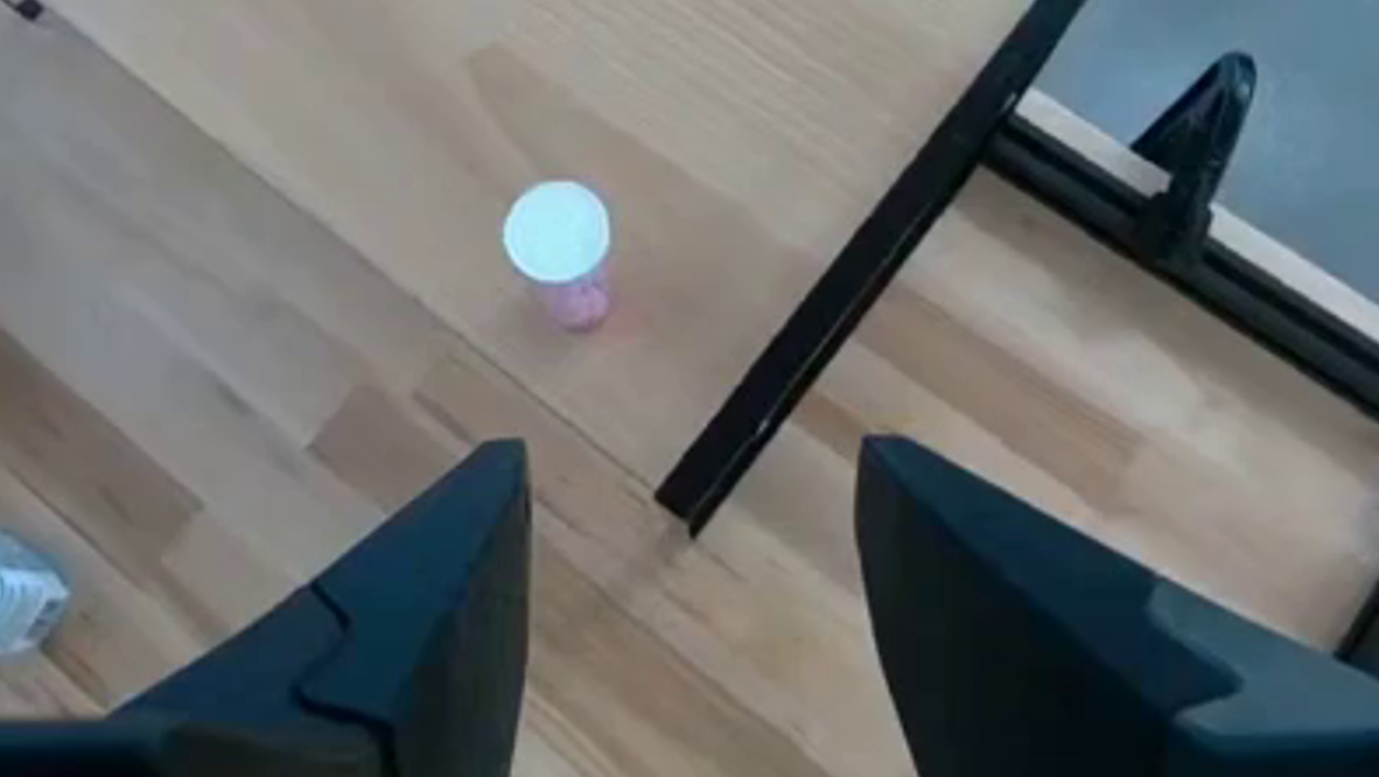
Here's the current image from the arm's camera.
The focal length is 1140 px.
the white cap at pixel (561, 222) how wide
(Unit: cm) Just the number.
2.6
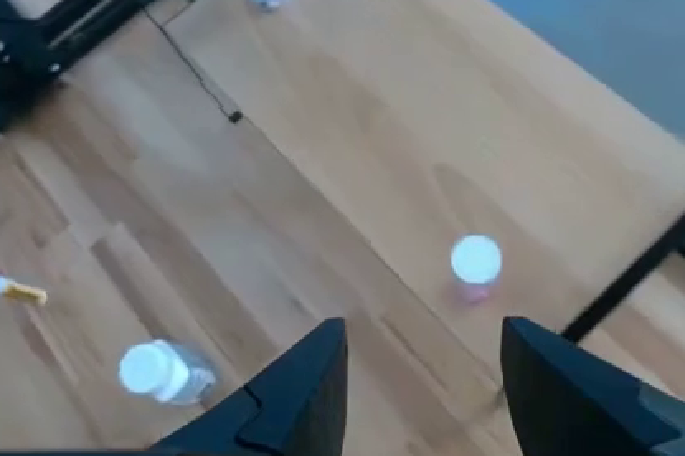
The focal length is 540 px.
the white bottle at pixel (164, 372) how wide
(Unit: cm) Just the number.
4.6
